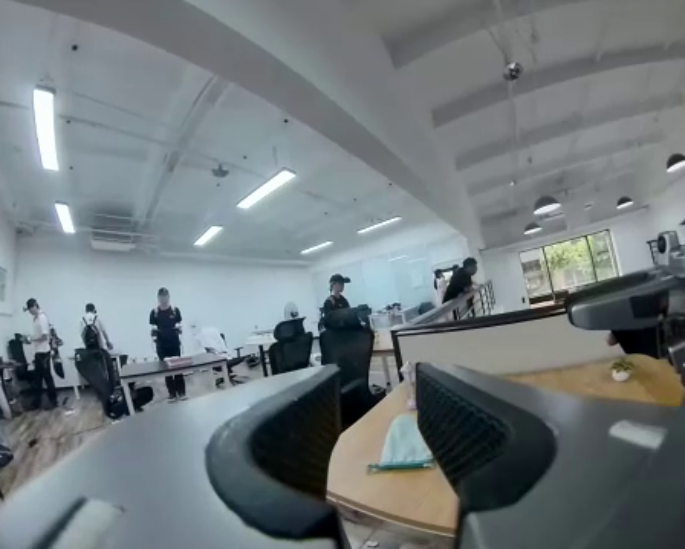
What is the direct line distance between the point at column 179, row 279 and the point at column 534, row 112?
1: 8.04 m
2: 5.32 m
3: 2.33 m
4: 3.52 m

1: 8.04 m

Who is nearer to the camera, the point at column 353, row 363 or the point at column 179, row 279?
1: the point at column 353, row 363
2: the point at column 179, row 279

1: the point at column 353, row 363

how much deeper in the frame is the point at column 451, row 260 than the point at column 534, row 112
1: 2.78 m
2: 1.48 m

1: 2.78 m

